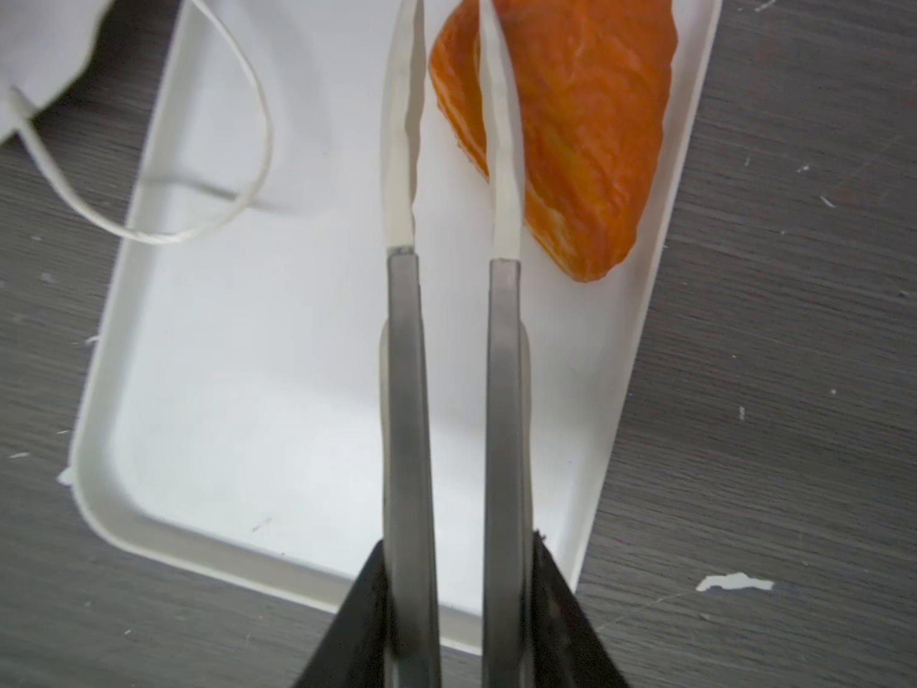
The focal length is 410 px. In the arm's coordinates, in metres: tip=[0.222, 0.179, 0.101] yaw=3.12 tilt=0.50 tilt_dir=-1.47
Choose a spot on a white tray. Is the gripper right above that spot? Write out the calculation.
White tray: pixel (256, 400)
Spot straight below the gripper: (469, 450)
Offset right in the image ≈ -0.095 m
Offset up in the image ≈ 0.021 m
Image right, in the arm's axes = (cos(yaw), sin(yaw)) = (cos(3.12), sin(3.12)) = (-1.000, 0.022)
Image up, in the arm's axes = (-sin(yaw), cos(yaw)) = (-0.022, -1.000)
Move = offset right · image right + offset up · image up = -0.095 · (-1.000, 0.022) + 0.021 · (-0.022, -1.000) = (0.095, -0.023) m
New position = tip + move = (0.222, 0.179) + (0.095, -0.023) = (0.317, 0.156) m
Distance to move = √(0.095² + (-0.023)²) = 0.098 m
Lined up (within 0.02 m)? 0.098 ≥ 0.02, so no
